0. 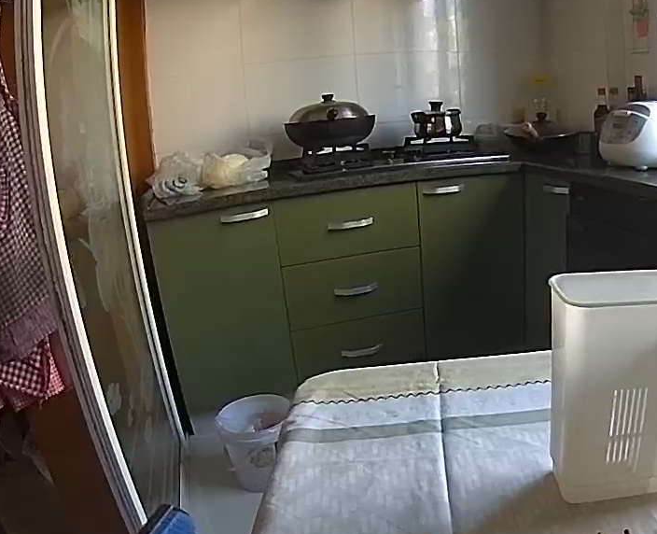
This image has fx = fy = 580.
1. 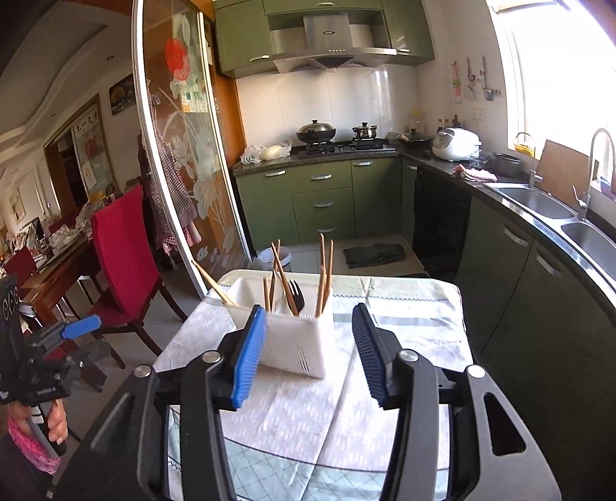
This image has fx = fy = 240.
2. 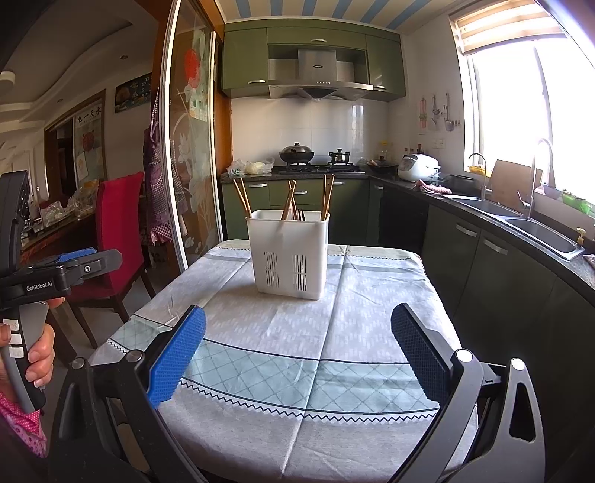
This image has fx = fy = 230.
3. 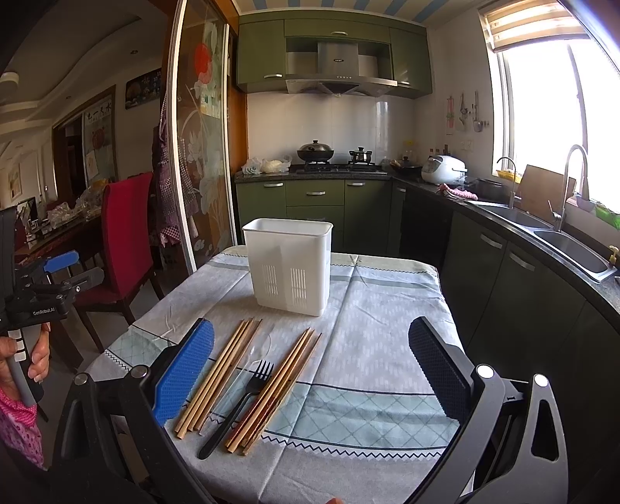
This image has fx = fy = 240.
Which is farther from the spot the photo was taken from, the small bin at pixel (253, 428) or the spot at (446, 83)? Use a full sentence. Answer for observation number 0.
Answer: Between the spot at (446, 83) and the small bin at pixel (253, 428), the one that lies farther from the camera is the spot at (446, 83).
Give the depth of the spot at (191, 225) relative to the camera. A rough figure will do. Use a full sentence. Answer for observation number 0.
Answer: The spot at (191, 225) appears at a camera distance of 175 centimetres.
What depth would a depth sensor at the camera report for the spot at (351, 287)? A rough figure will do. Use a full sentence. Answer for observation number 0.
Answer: In camera coordinates, the spot at (351, 287) has a depth of 191 centimetres.
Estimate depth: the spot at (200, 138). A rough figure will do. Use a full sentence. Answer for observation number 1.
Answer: In camera coordinates, the spot at (200, 138) has a depth of 120 centimetres.
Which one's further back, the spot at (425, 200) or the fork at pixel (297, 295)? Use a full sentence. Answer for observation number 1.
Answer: Between the spot at (425, 200) and the fork at pixel (297, 295), the greater distance from the camera belongs to the spot at (425, 200).
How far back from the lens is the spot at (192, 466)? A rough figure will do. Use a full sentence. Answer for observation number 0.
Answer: Relative to the camera, the spot at (192, 466) sits at a depth of 173 centimetres.
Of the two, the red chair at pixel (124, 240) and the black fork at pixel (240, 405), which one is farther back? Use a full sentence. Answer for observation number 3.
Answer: Between the red chair at pixel (124, 240) and the black fork at pixel (240, 405), the one lying at greater depth is the red chair.
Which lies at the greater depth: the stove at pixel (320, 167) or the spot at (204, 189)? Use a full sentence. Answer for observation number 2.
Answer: Between the stove at pixel (320, 167) and the spot at (204, 189), the more distant from the lens is the stove at pixel (320, 167).
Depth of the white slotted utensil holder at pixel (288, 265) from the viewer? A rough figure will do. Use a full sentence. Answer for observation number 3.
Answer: The z-distance from the camera to the white slotted utensil holder at pixel (288, 265) is 39 centimetres.
